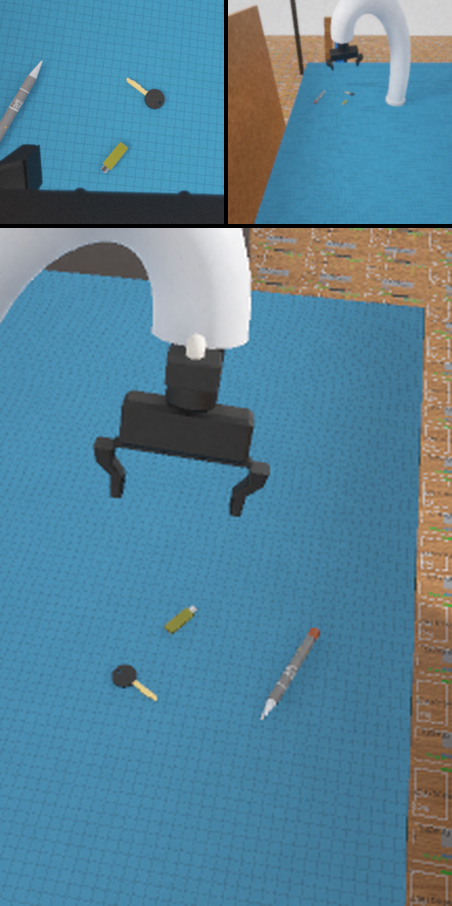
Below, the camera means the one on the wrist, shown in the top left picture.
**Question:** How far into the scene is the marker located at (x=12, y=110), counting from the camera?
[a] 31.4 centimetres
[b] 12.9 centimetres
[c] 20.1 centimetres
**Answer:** a

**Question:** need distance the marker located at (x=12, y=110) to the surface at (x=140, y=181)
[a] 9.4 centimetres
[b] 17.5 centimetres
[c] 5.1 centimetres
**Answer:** b

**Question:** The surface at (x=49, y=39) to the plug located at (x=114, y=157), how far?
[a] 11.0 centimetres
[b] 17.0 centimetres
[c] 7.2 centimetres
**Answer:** b

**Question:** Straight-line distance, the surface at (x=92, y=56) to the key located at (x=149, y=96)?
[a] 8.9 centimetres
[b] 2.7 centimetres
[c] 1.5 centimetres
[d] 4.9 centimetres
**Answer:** a

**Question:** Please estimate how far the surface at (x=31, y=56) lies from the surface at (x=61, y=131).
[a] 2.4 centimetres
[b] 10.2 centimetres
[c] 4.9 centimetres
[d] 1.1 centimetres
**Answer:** b

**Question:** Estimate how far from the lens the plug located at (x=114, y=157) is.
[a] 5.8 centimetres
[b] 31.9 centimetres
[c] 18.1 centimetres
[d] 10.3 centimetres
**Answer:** b

